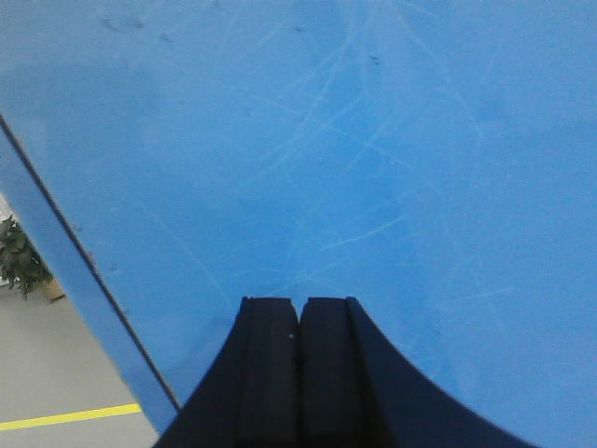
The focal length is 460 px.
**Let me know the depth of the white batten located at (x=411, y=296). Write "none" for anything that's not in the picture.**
none

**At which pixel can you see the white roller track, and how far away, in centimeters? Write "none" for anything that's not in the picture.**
none

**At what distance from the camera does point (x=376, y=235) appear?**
approx. 20.2 centimeters

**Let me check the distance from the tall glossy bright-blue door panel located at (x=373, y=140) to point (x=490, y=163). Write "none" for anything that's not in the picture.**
approx. 5.3 centimeters

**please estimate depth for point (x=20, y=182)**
approx. 17.9 centimeters

